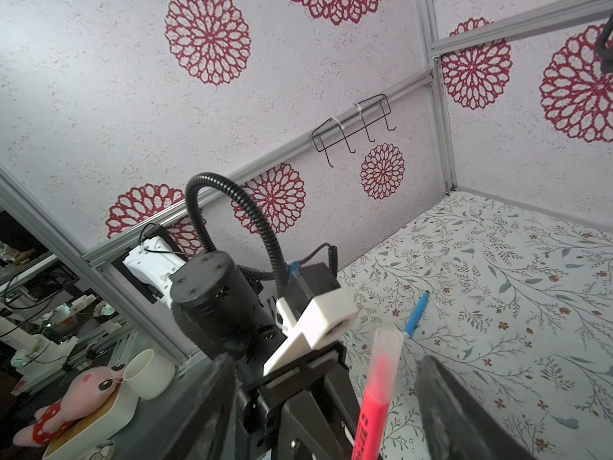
farther from viewpoint pixel (416,317) vs pixel (253,308): Pixel (416,317)
depth at pixel (151,267): 417 millimeters
real distance pixel (166,17) to pixel (253,308): 592 millimeters
camera range to pixel (86,338): 1113 millimeters
real distance pixel (276,446) to pixel (416,317): 437 millimeters
